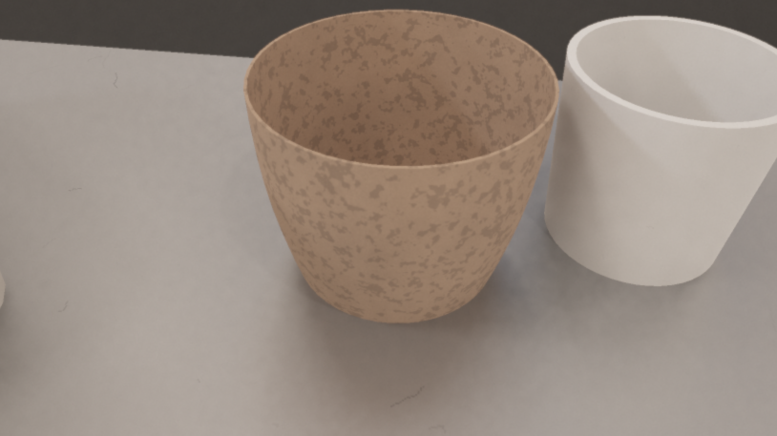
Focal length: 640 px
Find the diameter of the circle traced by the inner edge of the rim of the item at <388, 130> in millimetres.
106 millimeters.
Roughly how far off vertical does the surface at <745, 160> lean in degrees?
4°.
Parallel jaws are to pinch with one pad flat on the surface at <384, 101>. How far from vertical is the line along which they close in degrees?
82°.
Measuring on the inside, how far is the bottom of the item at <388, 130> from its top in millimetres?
80 millimeters.
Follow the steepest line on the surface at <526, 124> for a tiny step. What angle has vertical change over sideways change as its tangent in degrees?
84°.
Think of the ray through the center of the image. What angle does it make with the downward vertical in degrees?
48°.
